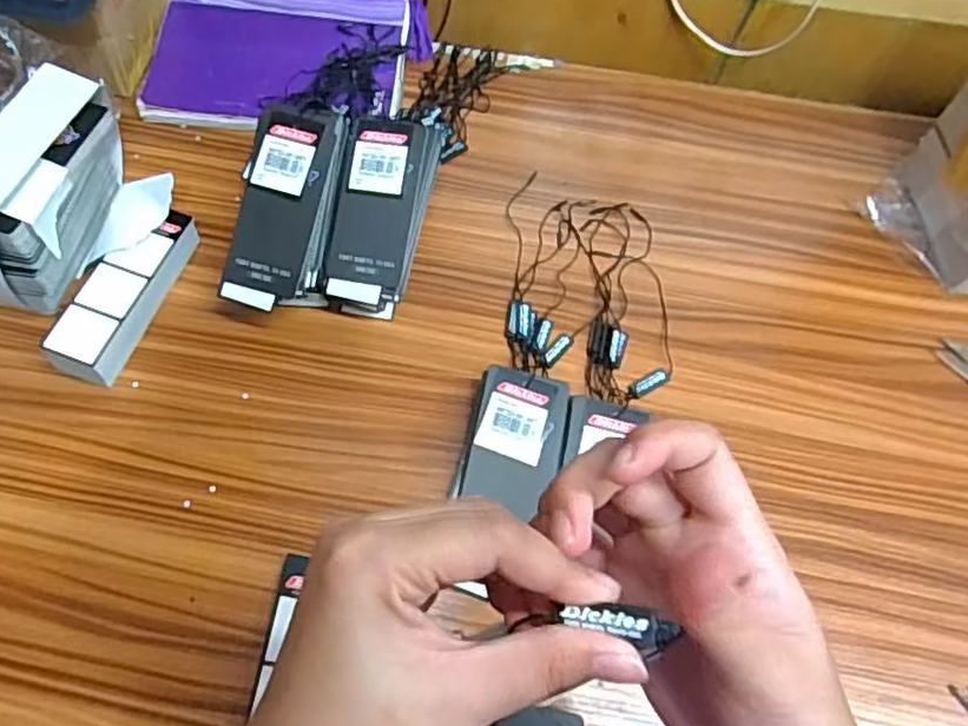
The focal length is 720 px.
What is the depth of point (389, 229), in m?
0.46
